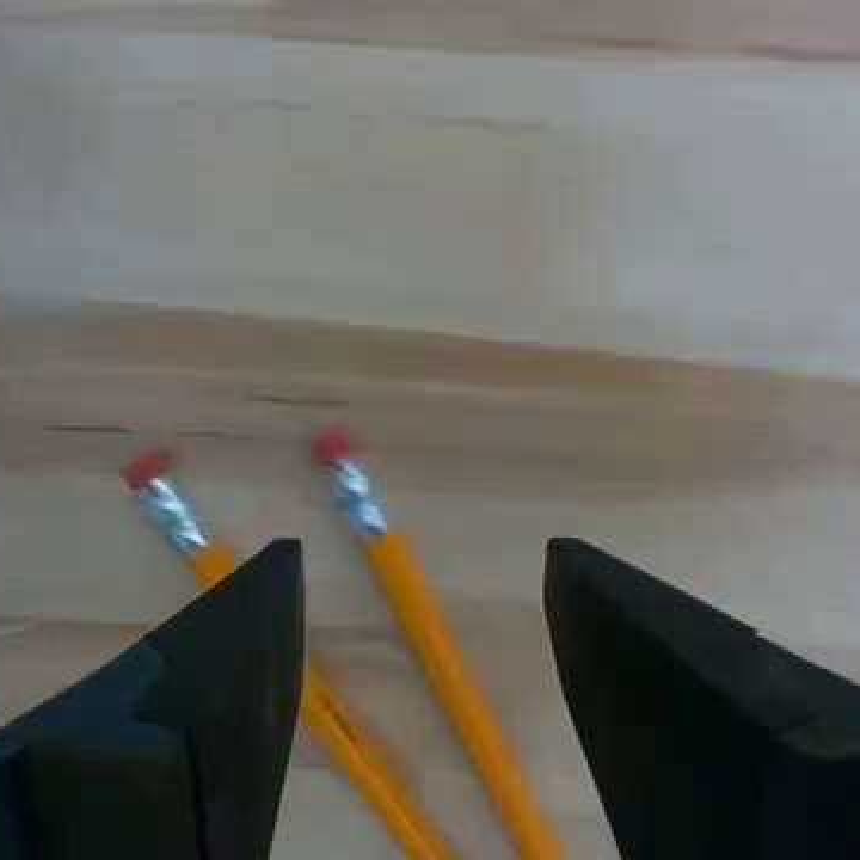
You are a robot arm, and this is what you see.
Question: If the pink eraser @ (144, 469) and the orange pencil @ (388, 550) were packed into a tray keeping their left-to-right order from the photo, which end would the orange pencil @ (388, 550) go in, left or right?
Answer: right

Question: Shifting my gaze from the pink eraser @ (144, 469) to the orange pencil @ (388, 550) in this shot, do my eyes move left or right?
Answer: right

